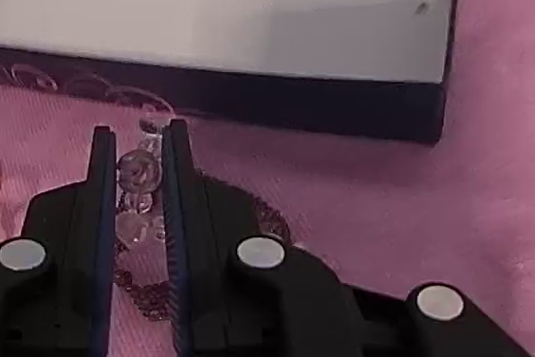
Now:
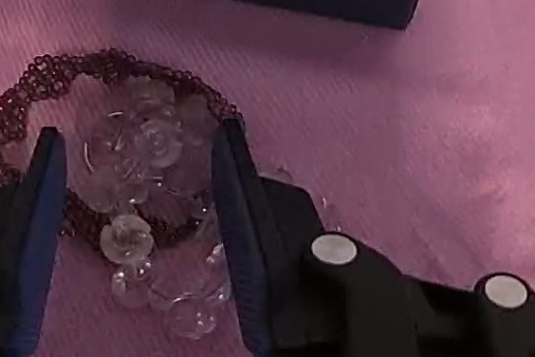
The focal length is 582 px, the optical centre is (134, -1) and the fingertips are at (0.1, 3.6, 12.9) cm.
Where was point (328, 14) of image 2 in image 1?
[372, 135]
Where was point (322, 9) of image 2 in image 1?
[367, 132]
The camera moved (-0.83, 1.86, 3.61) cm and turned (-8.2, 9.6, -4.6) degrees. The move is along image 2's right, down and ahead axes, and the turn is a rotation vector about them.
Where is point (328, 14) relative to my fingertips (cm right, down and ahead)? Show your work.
Same point in image 1: (372, 135)
Lens distortion: too large to triangulate
Depth: about 14.8 cm
Right of the camera: about 5.1 cm
Down from the camera: about 0.4 cm
From the fingertips = (right, down, depth) - fingertips = (5.1, 0.4, 14.8) - (0.1, 3.6, 12.9) = (5.0, -3.2, 1.9) cm
Between the fingers? no
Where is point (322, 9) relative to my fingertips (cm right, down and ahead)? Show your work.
Same point in image 1: (367, 132)
Lens distortion: too large to triangulate
Depth: about 14.6 cm
Right of the camera: about 4.9 cm
Down from the camera: about 0.2 cm
From the fingertips = (right, down, depth) - fingertips = (4.9, 0.2, 14.6) - (0.1, 3.6, 12.9) = (4.8, -3.4, 1.7) cm
Between the fingers? no
